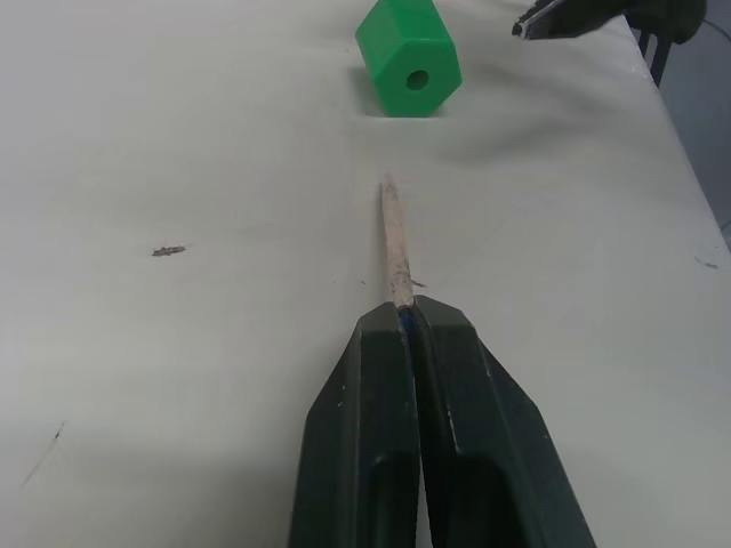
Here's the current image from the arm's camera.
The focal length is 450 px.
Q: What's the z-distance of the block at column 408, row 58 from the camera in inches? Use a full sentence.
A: The scene depth at the block at column 408, row 58 is 5.4 inches.
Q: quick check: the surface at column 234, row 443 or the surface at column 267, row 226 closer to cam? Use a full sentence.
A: Of the surface at column 234, row 443 and the surface at column 267, row 226, the lower depth value goes to the surface at column 234, row 443.
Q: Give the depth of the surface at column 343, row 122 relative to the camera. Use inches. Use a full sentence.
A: The picture puts the surface at column 343, row 122 at a depth of 5.8 inches.
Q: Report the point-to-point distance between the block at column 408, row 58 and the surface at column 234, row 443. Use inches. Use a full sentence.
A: Taking depth into account, the block at column 408, row 58 and the surface at column 234, row 443 are 4.6 inches apart.
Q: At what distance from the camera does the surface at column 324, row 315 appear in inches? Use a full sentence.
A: Looking through the camera, the surface at column 324, row 315 is about 4.1 inches away.
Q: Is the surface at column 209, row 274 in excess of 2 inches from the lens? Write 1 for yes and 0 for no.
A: 1
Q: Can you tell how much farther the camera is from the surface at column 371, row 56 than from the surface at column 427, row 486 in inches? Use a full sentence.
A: The surface at column 371, row 56 is farther from the camera than the surface at column 427, row 486 by 3.2 inches.
